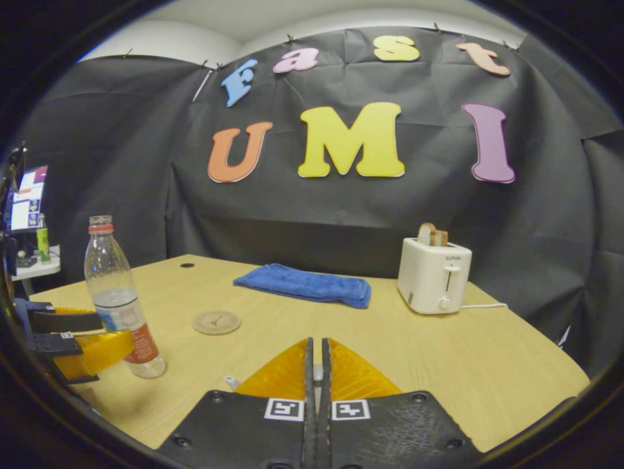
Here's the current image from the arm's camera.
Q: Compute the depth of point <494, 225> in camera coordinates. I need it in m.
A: 0.500m
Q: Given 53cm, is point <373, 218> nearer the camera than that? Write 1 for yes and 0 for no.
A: 0
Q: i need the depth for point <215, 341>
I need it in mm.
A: 293mm
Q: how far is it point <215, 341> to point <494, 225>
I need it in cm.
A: 76.6cm
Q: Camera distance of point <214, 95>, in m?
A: 0.935m
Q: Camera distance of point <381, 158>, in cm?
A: 63.6cm
